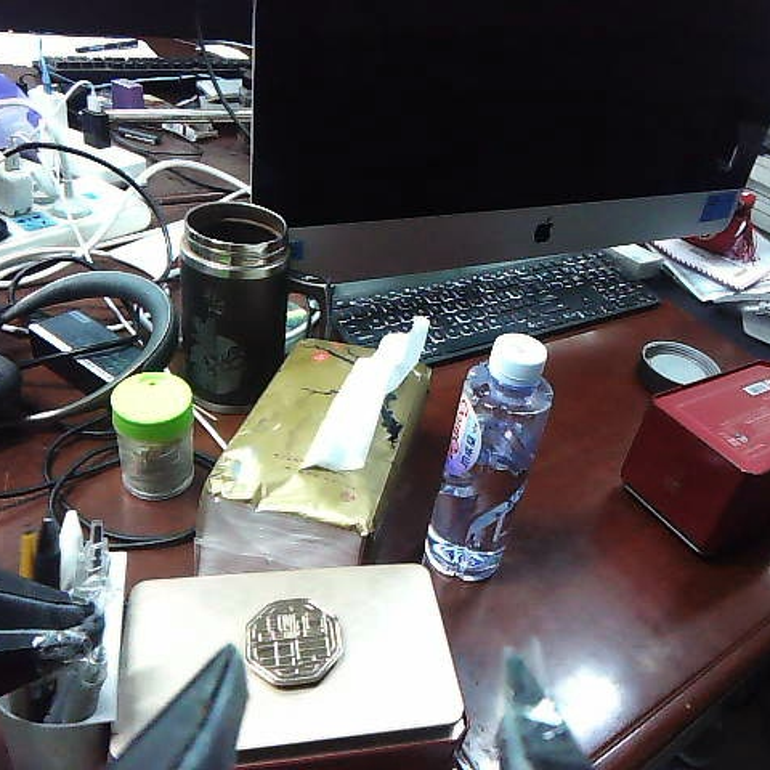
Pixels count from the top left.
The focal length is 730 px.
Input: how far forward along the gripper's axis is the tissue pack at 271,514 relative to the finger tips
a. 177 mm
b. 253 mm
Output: b
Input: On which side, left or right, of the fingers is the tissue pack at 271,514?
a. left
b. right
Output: a
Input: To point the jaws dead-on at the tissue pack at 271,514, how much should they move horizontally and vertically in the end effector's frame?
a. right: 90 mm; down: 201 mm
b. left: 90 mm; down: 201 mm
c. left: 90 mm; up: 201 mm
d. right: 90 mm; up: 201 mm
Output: b
